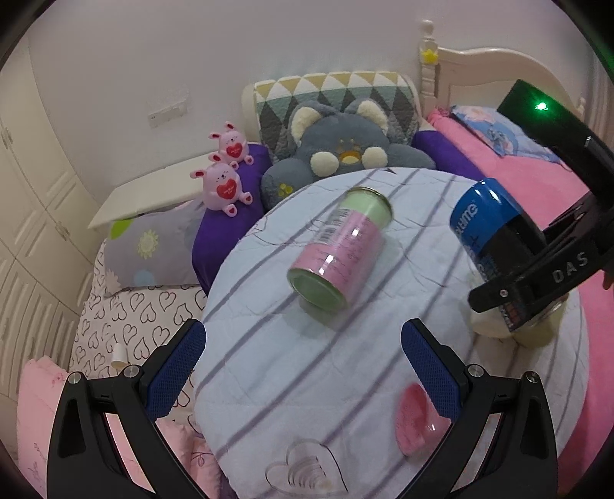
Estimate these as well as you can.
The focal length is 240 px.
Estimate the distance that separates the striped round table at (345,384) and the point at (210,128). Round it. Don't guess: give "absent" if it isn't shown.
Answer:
Around 122 cm.
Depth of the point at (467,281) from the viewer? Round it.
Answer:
Around 23 cm.
